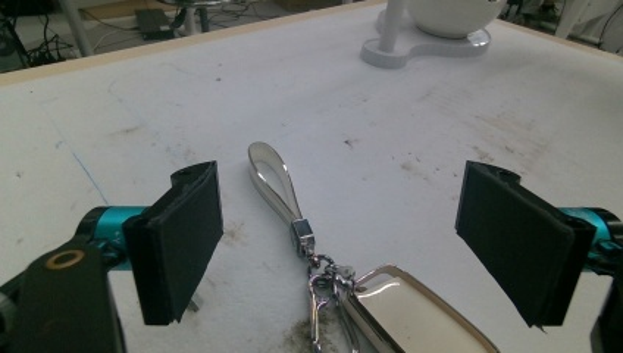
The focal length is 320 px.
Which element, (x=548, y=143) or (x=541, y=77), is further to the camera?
(x=541, y=77)

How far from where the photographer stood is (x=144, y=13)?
2.035 meters

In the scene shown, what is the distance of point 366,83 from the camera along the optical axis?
349mm

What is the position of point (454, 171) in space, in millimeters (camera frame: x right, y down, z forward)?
(113, -4, 252)

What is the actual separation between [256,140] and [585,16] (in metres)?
2.884

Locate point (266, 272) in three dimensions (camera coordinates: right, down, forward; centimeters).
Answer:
(-2.5, 5.3, 17.5)

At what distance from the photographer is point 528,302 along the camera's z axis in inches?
2.98

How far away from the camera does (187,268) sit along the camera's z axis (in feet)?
0.259

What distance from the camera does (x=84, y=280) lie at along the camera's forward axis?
5.7 centimetres

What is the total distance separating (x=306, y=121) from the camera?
0.936ft

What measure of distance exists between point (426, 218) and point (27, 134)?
0.301 meters

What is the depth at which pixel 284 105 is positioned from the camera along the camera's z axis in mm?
301

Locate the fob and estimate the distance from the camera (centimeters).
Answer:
(410, 312), 15.3 centimeters

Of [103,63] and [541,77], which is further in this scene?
[541,77]

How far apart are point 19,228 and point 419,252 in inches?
9.20

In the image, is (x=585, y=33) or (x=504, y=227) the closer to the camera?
(x=504, y=227)

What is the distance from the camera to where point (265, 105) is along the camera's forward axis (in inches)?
11.75

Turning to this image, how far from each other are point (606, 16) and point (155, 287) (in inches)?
122.85
